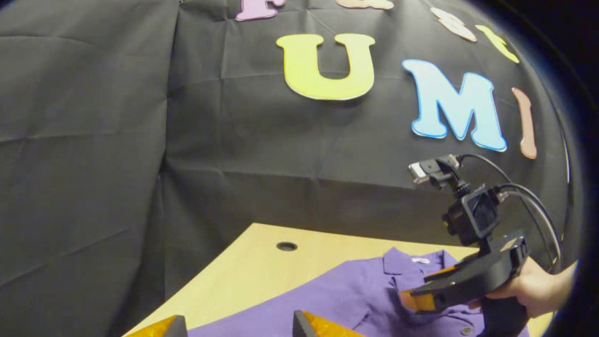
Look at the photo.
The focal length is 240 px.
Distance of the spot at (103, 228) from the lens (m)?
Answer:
Around 0.568 m.
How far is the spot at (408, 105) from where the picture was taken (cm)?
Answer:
It's 73.1 cm away.
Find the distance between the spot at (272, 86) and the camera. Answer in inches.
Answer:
Roughly 32.6 in.
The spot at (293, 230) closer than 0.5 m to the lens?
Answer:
nope
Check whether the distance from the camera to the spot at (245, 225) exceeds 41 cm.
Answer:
yep
